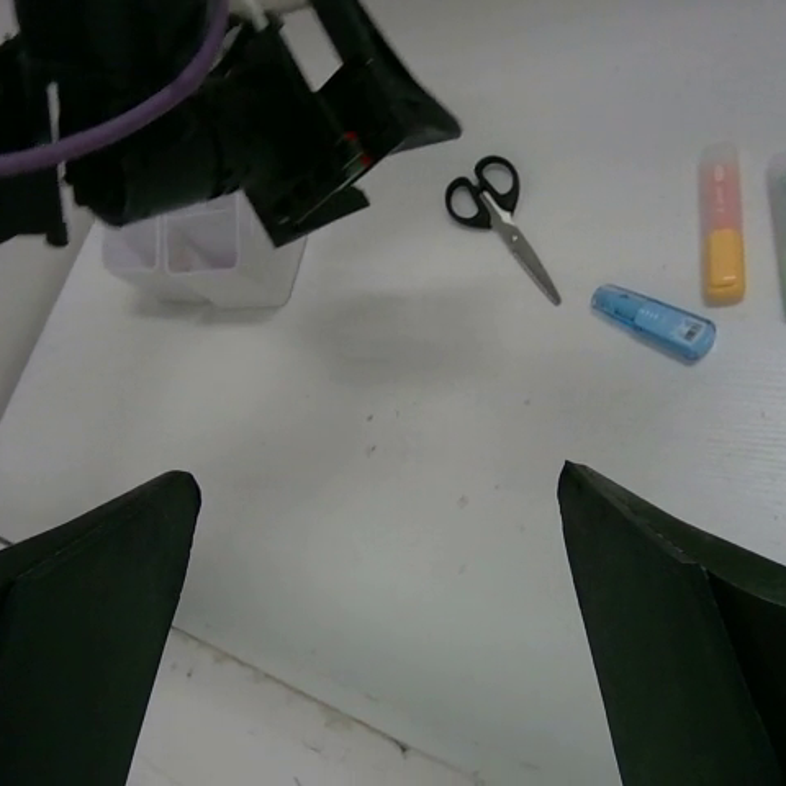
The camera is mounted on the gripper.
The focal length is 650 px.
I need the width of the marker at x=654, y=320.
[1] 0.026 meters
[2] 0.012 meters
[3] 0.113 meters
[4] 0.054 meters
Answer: [1]
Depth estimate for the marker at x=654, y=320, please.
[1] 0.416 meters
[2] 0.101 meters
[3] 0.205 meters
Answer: [1]
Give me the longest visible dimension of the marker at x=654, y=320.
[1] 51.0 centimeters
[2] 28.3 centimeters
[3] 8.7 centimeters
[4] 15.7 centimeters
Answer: [3]
